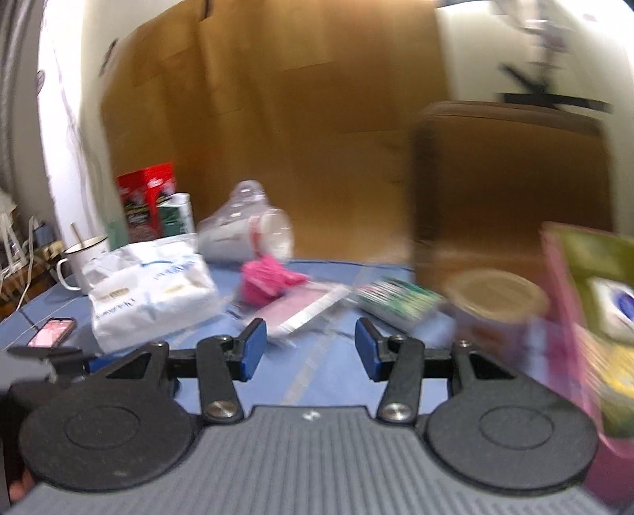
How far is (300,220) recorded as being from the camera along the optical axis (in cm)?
53.9

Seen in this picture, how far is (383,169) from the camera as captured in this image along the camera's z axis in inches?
18.04

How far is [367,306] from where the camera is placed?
30.9 cm

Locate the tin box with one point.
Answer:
(587, 317)

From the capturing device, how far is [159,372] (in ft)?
0.230

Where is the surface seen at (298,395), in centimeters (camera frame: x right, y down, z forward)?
(-0.7, 11.1, 21.4)

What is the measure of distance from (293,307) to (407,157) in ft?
1.007

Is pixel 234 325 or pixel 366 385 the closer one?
pixel 366 385

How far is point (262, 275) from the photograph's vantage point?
0.341 metres

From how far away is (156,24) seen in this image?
448mm

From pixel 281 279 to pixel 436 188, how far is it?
0.264m

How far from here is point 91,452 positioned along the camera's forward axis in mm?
35

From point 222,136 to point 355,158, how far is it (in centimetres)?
26.0

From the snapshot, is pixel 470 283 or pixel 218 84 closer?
pixel 470 283

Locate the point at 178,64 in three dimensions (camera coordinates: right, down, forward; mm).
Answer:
(-267, -393, 478)

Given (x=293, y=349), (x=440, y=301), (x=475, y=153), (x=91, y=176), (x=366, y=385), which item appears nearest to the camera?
(x=366, y=385)

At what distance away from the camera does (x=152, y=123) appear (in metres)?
0.551

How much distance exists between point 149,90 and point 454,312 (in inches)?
27.43
